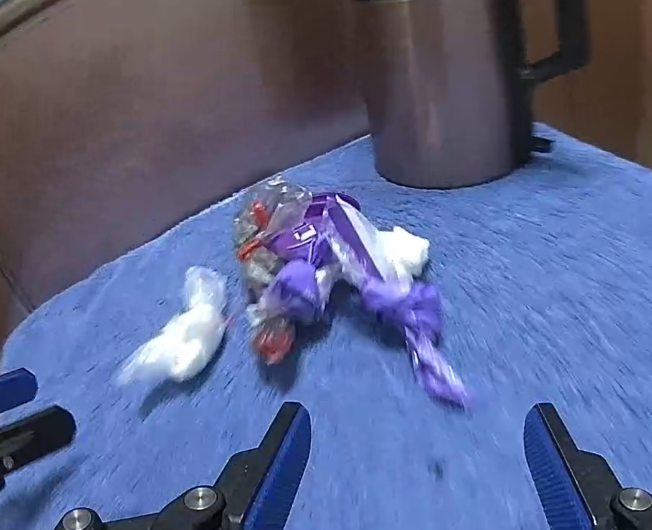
line length pixel <95, 238> to the white wad near <186, 338>: 24 centimetres
viewer distance to pixel <289, 445>: 10 centimetres
pixel <637, 158> → pixel <647, 344> length: 95 centimetres
